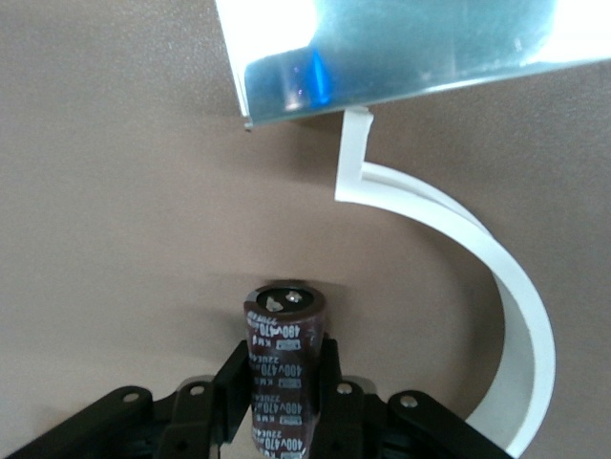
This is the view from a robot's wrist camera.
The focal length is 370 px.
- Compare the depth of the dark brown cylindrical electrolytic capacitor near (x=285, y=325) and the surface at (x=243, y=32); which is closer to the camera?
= surface at (x=243, y=32)
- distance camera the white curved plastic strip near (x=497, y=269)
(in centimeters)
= 11.4
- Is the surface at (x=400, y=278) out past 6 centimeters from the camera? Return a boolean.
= true
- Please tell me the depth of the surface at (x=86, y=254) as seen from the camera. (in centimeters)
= 15.5
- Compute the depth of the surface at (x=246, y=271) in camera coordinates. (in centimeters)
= 15.1
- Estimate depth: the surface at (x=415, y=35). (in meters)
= 0.082
